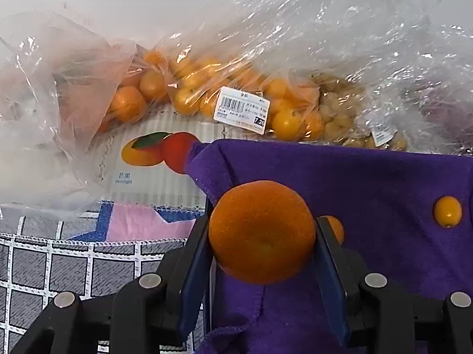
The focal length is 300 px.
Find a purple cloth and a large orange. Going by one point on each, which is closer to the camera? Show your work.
Purple cloth: at (270, 345), depth ≈ 18.4 cm
Large orange: at (260, 224), depth ≈ 9.6 cm
Compare the depths: 9.6 < 18.4
Closer: large orange
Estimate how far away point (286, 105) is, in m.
0.303
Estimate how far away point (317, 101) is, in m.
0.322
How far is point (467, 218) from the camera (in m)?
0.283
